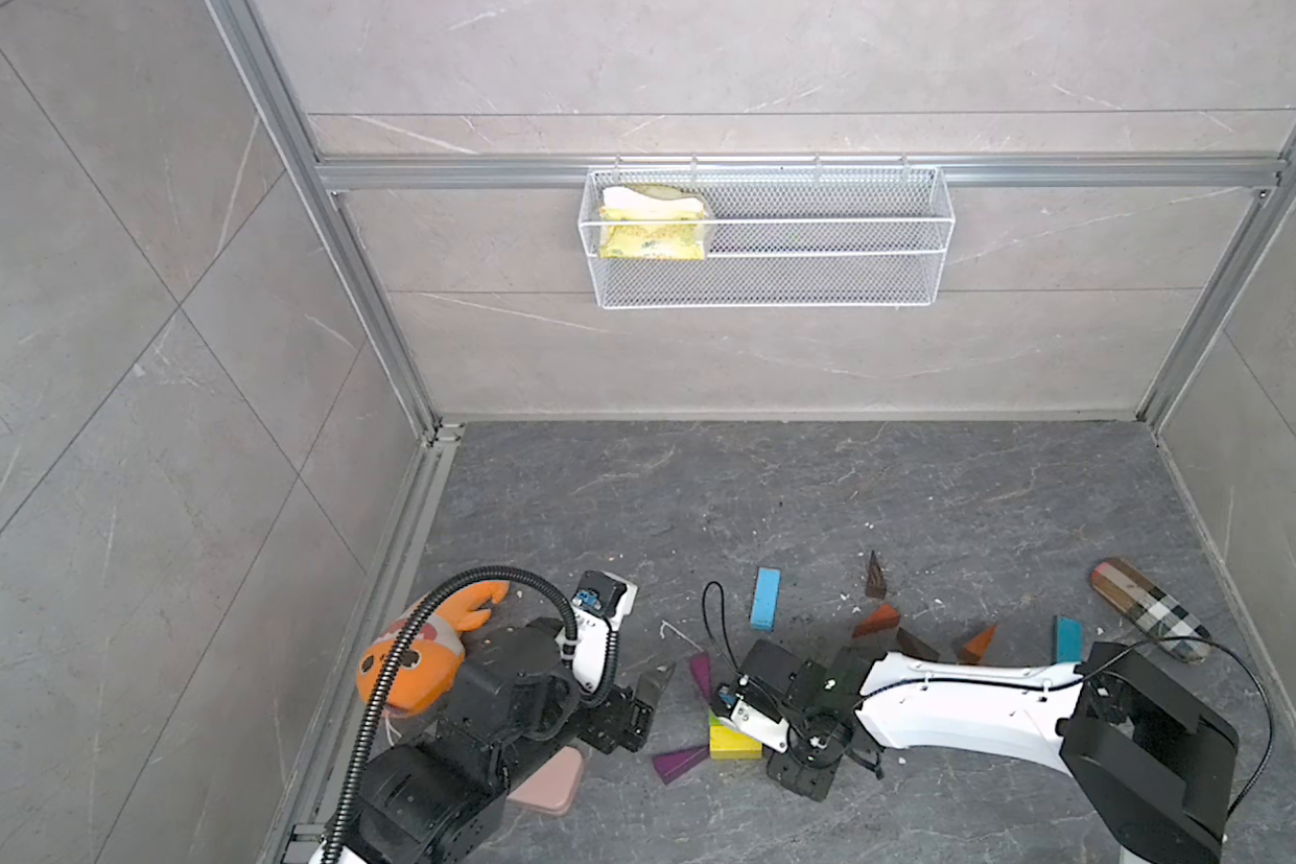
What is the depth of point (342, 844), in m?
0.457
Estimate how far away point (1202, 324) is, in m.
1.103
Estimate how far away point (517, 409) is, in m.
1.255
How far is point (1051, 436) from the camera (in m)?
1.215
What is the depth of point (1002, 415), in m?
1.252
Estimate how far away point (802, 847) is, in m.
0.822
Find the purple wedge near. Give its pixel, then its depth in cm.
(672, 765), 85.8 cm
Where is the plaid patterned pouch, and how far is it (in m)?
(1160, 619), 0.968 m
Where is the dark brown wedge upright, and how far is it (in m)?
(876, 586), 1.004 m
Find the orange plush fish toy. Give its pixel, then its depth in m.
(438, 649), 0.884 m
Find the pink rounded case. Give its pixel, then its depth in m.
(555, 789), 0.839 m
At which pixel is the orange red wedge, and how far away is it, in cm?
(887, 617), 97.1 cm
